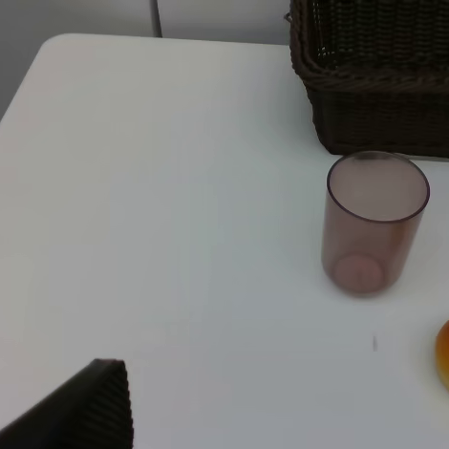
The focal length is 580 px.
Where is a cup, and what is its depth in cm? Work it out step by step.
Location: (376, 190)
Opposite edges: (370, 293), (380, 152)
Apparent size = sqrt((380 - 370)^2 + (293 - 152)^2) = 141 px
Real size: about 10.7 cm
Distance = focal length * real size / apparent size = 580 * 10.7 / 141 = 44.0 cm
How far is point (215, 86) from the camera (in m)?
0.626
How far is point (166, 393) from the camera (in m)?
0.400
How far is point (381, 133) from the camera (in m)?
0.526
